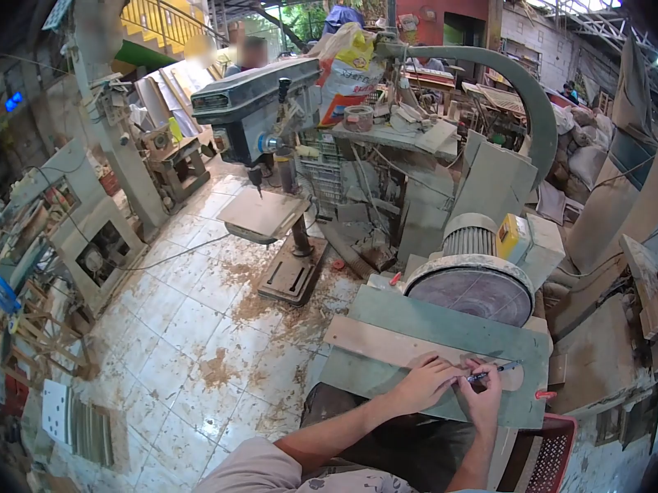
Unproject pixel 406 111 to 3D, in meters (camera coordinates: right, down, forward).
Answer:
(0.326, -0.573, 0.923)

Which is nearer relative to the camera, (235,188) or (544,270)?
(544,270)

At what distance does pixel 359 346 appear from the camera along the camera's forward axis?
0.458 meters

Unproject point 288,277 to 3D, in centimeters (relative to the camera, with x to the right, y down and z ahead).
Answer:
(-20.6, 15.7, 126.6)

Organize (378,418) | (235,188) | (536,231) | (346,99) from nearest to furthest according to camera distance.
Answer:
(378,418) → (536,231) → (346,99) → (235,188)

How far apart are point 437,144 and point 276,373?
114.3 centimetres

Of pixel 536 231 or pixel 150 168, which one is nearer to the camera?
pixel 536 231

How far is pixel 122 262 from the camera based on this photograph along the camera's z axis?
1.375 m

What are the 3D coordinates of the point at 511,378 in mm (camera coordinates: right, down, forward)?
(381, 273, 370)

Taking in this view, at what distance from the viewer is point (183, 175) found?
2030 millimetres

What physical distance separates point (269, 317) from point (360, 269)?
513 millimetres

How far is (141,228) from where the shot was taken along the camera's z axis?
5.751 ft

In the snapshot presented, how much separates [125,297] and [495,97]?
2.528 meters

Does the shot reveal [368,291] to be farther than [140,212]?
No

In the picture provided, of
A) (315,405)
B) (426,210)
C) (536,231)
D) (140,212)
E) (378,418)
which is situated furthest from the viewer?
(140,212)

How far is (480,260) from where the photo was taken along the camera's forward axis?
400mm

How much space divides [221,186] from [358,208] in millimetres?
1268

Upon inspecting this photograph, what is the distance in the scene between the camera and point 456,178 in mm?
1058

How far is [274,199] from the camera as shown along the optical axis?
95.7 cm

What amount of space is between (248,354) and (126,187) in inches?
64.49

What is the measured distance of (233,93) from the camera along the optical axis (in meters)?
0.522

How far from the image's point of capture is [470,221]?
58.1 centimetres

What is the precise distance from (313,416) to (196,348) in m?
0.805
